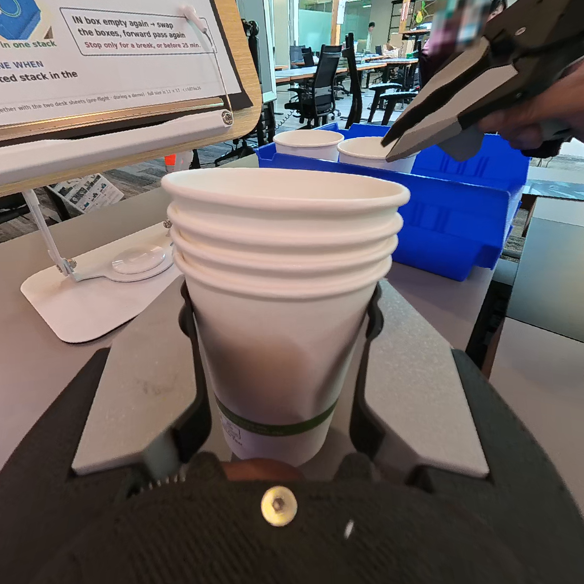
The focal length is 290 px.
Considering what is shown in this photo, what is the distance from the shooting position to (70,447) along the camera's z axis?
2.34 inches

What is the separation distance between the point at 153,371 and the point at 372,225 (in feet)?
0.244

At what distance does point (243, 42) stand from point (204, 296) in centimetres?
33.4

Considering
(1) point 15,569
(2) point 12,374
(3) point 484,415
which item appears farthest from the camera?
(2) point 12,374

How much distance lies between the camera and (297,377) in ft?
0.366

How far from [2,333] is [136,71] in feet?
0.879

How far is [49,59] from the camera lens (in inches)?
7.91

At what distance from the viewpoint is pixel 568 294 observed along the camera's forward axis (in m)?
0.303

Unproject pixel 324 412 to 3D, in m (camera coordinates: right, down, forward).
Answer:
(0.015, 0.056, 0.134)

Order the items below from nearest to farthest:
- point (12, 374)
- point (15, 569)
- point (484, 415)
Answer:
1. point (15, 569)
2. point (484, 415)
3. point (12, 374)

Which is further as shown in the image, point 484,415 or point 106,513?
point 484,415

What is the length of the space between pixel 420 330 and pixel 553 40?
24.3 centimetres

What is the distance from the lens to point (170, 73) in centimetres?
25.9

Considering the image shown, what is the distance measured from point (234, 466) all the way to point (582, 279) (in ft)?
1.292

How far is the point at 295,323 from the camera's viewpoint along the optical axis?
0.097 metres

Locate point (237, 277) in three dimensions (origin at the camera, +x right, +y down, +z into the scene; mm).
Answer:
(-17, -4, 90)

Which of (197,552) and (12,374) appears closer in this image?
(197,552)

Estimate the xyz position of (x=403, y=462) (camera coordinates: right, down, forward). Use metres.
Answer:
(0.024, 0.037, 0.063)

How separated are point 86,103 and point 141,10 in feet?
0.312

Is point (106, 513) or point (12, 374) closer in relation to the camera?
point (106, 513)

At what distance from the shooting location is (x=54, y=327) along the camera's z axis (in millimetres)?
271

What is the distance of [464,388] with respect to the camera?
76 millimetres

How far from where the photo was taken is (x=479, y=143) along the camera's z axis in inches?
10.73
